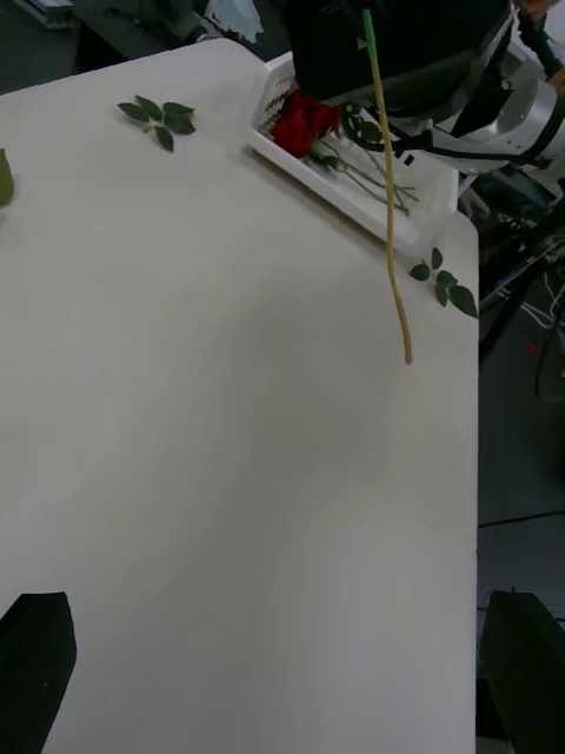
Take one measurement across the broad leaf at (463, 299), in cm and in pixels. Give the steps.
Actual size ≈ 6.8 cm
Endpoints: (451, 287), (477, 313)
Size in pixels = √((477 − 451)² + (313 − 287)²) = 37 px
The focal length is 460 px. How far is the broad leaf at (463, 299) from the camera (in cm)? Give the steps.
Distance from the camera = focal length × actual size ÷ size in pixels = 460 × 6.8 ÷ 37 = 84.5 cm
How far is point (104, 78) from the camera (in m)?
0.671
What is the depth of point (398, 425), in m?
0.547
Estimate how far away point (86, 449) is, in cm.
35.3
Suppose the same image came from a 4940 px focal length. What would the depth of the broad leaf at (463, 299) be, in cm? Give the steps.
Distance from the camera = focal length × actual size ÷ size in pixels = 4940 × 6.8 ÷ 37 = 907.9 cm
